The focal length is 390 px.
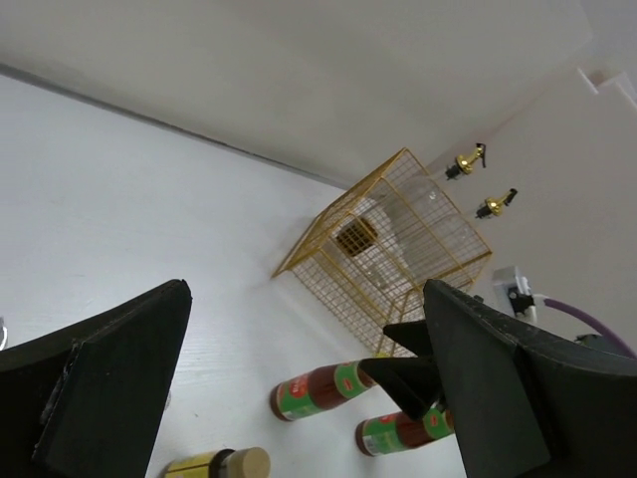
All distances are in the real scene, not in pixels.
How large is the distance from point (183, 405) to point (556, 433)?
461 millimetres

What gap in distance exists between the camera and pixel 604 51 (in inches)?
31.74

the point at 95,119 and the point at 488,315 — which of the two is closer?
the point at 488,315

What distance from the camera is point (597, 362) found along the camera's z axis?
68mm

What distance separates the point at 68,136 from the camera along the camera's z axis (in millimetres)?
511

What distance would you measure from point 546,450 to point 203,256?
542mm

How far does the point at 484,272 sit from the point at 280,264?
50.5 cm

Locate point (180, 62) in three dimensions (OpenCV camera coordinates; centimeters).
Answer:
(-20.8, -26.9, 57.0)

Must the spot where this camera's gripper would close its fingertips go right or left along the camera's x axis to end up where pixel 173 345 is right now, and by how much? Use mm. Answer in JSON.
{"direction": "left", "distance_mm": 45}

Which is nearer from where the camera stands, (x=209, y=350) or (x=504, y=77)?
(x=209, y=350)

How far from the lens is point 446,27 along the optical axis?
644 mm

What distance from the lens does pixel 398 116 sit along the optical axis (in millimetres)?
807

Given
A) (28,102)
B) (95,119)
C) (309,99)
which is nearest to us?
(28,102)

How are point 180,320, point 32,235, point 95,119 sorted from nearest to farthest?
1. point 180,320
2. point 32,235
3. point 95,119

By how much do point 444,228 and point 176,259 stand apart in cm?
45.9

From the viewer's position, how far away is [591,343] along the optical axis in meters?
0.335

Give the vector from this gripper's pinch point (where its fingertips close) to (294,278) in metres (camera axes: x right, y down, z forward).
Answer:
(-0.041, 0.042, 0.526)

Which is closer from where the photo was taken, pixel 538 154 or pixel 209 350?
pixel 209 350

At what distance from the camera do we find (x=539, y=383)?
0.235 feet

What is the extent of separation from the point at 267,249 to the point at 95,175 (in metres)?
0.276

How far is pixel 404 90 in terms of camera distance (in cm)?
74.8

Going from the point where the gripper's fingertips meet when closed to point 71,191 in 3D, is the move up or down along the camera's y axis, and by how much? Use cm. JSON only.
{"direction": "up", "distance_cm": 8.2}

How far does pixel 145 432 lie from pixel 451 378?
0.305 ft

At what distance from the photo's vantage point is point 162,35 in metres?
0.528

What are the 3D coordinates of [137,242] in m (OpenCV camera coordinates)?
(-0.240, -0.003, 0.508)

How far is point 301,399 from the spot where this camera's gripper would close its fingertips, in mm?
385

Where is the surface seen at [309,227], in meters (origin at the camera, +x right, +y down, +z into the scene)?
(-0.024, -0.034, 0.772)
